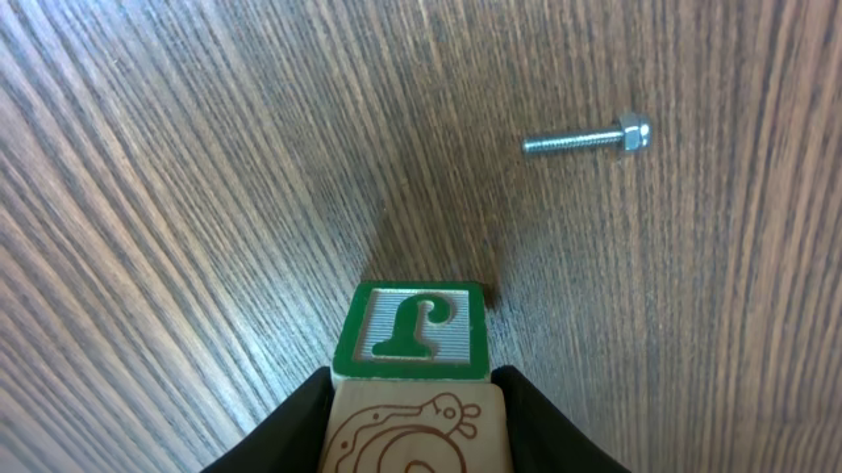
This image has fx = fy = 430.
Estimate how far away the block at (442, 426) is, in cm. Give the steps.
Real span ≈ 3.0 cm
Endpoints: (328, 426), (505, 426)
Apparent span = 505 − 328 = 177 px
Distance from the camera = focal length × real span / apparent span = 430 × 3.0 / 177 = 7.3 cm
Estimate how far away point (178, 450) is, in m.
0.144
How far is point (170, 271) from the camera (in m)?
0.105
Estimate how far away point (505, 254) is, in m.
0.098
